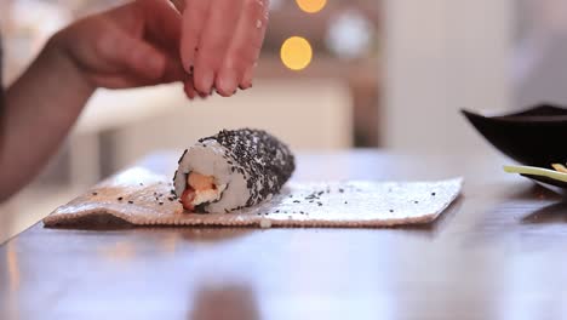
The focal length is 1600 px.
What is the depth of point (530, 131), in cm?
107.2
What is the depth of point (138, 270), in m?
0.795
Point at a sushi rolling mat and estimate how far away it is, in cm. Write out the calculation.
Position in the image: (280, 211)
Edge pixels: (44, 222), (458, 193)
Size in the image = √((458 - 44)² + (222 - 193)²) = 415 px
Real size ≈ 24.9 cm
Distance from the camera = focal length · real size / size in the image = 1600 · 24.9 / 415 = 96.0 cm
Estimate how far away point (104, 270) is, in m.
0.797
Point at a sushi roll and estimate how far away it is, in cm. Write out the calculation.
Position in the image: (232, 171)
Edge pixels: (175, 187), (292, 154)
Size in the image = √((292 - 175)² + (187 - 154)²) = 122 px
Real size ≈ 7.2 cm
Distance from the camera = focal length · real size / size in the image = 1600 · 7.2 / 122 = 94.4 cm
